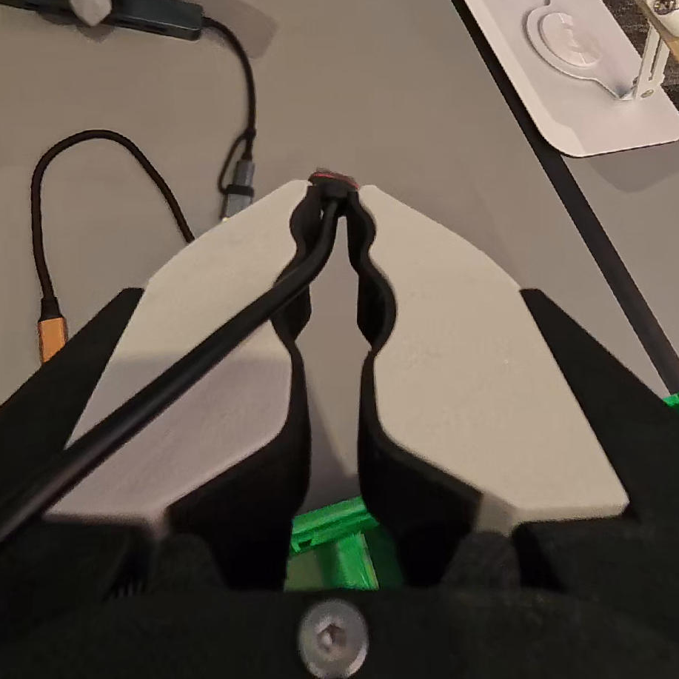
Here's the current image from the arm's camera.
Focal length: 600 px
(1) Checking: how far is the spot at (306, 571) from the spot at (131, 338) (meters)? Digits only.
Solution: 0.24
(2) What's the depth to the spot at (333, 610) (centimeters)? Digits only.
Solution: 6
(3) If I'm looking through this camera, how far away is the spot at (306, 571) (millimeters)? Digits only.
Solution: 301
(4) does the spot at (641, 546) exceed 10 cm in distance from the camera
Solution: Nope
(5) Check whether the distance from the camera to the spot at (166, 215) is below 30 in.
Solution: Yep
